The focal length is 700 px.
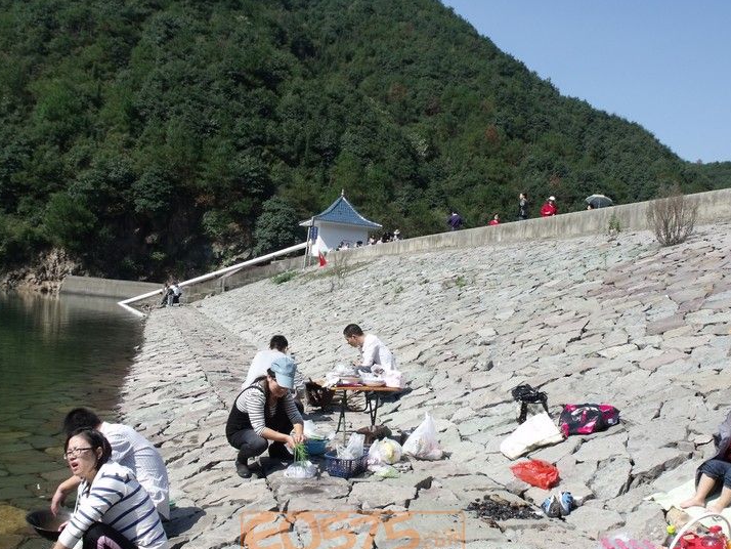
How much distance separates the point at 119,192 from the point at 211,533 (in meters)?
52.4

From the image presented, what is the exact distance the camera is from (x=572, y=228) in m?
15.9

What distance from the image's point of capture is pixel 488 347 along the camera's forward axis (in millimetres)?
9220

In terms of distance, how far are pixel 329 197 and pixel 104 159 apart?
58.9 ft

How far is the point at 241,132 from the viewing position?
60875 millimetres

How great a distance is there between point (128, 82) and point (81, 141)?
9.17 metres

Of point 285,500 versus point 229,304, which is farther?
point 229,304

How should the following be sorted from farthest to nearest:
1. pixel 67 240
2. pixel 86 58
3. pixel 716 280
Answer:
pixel 86 58 > pixel 67 240 > pixel 716 280

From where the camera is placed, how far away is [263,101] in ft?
212

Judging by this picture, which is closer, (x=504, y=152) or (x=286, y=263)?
(x=286, y=263)

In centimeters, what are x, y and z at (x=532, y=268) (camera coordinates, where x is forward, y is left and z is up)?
(1361, -325, 11)

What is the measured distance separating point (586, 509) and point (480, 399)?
2.70 metres

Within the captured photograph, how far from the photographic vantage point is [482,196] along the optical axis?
6618 centimetres

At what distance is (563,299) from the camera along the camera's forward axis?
10343 mm

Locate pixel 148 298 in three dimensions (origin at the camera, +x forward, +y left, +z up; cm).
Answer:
(3429, 1070, -119)

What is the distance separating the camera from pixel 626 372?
6739 mm

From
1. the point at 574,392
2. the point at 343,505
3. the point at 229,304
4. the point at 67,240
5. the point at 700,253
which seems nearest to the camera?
the point at 343,505

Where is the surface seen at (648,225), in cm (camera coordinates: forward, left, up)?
(1335, -538, 92)

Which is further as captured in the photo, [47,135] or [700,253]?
[47,135]

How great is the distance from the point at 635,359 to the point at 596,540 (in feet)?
10.4

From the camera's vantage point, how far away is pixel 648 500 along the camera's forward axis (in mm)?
4510

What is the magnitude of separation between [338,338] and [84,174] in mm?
46101

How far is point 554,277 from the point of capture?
40.1 feet
